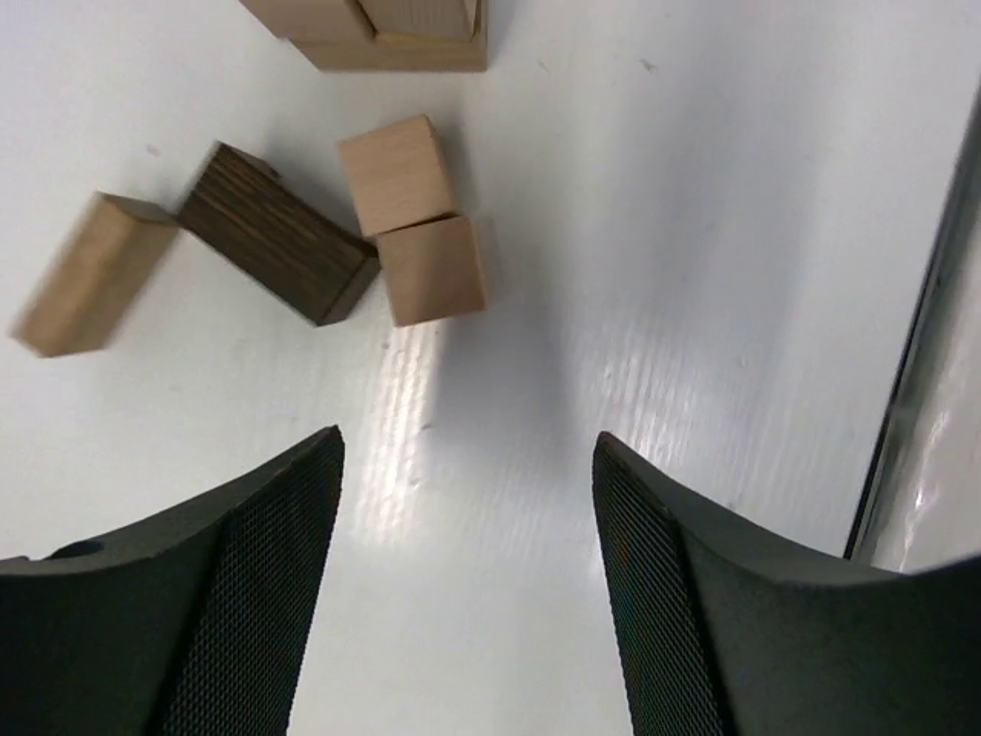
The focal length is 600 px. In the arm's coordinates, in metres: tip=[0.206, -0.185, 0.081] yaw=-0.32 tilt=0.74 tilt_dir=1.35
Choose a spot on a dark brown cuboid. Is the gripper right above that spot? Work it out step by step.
Dark brown cuboid: pixel (239, 210)
Spot straight below the gripper: (493, 390)
Error right in the image ≈ -0.080 m
Error up in the image ≈ 0.062 m
Image right, in the arm's axes = (cos(yaw), sin(yaw)) = (cos(-0.32), sin(-0.32)) = (0.949, -0.315)
Image up, in the arm's axes = (-sin(yaw), cos(yaw)) = (0.315, 0.949)
Move = error right × image right + error up × image up = -0.080 × (0.949, -0.315) + 0.062 × (0.315, 0.949) = (-0.056, 0.084) m
Goal = tip + move = (0.206, -0.185) + (-0.056, 0.084) = (0.150, -0.101) m
Distance to move = √((-0.056)² + 0.084²) = 0.101 m
Lined up (within 0.02 m)? 0.101 ≥ 0.02, so no
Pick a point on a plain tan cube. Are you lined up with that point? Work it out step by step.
Plain tan cube: pixel (431, 261)
Spot straight below the gripper: (493, 390)
Error right in the image ≈ -0.017 m
Error up in the image ≈ 0.046 m
Image right, in the arm's axes = (cos(yaw), sin(yaw)) = (cos(-0.32), sin(-0.32)) = (0.949, -0.315)
Image up, in the arm's axes = (-sin(yaw), cos(yaw)) = (0.315, 0.949)
Move = error right × image right + error up × image up = -0.017 × (0.949, -0.315) + 0.046 × (0.315, 0.949) = (-0.002, 0.049) m
Goal = tip + move = (0.206, -0.185) + (-0.002, 0.049) = (0.204, -0.136) m
Distance to move = √((-0.002)² + 0.049²) = 0.049 m
Lined up (within 0.02 m)? 0.049 ≥ 0.02, so no
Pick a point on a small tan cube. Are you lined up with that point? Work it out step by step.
Small tan cube: pixel (393, 164)
Spot straight below the gripper: (493, 390)
Error right in the image ≈ -0.029 m
Error up in the image ≈ 0.076 m
Image right, in the arm's axes = (cos(yaw), sin(yaw)) = (cos(-0.32), sin(-0.32)) = (0.949, -0.315)
Image up, in the arm's axes = (-sin(yaw), cos(yaw)) = (0.315, 0.949)
Move = error right × image right + error up × image up = -0.029 × (0.949, -0.315) + 0.076 × (0.315, 0.949) = (-0.004, 0.081) m
Goal = tip + move = (0.206, -0.185) + (-0.004, 0.081) = (0.202, -0.104) m
Distance to move = √((-0.004)² + 0.081²) = 0.081 m
Lined up (within 0.02 m)? 0.081 ≥ 0.02, so no
